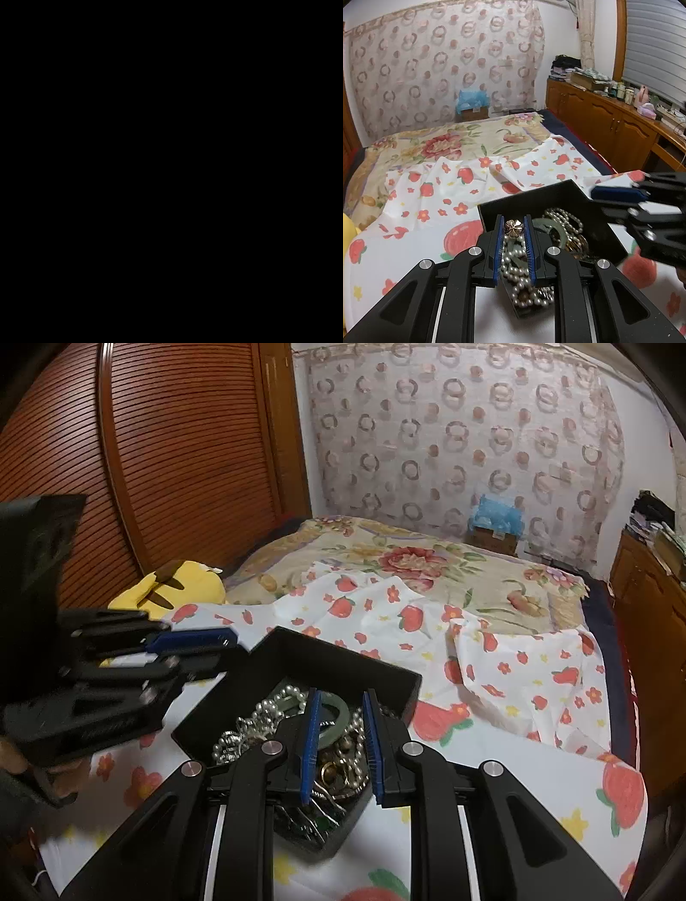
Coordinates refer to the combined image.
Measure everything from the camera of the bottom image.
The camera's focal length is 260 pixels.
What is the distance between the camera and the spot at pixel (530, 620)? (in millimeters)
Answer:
672 mm.
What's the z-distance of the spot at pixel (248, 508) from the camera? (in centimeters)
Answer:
Maybe 101 cm.
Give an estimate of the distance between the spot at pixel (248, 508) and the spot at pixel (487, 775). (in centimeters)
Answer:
Roughly 120 cm in a straight line.
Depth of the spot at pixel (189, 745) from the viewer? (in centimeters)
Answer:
It's about 16 cm away.
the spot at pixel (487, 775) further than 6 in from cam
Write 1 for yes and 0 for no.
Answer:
0
